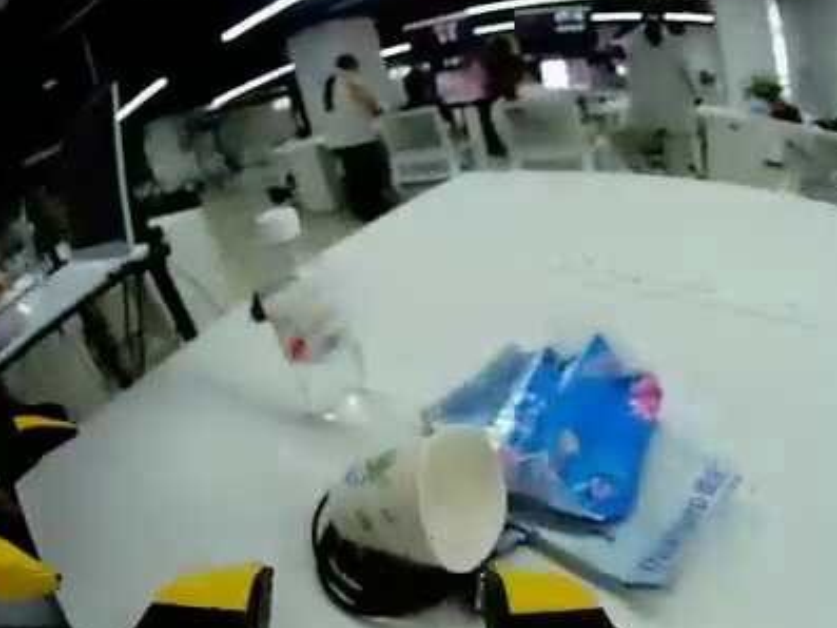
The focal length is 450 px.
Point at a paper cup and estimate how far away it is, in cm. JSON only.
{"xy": [422, 504], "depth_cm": 19.2}
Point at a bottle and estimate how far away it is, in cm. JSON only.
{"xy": [292, 300], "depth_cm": 31.8}
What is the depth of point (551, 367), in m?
0.32
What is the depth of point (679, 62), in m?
1.62
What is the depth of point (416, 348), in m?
0.44
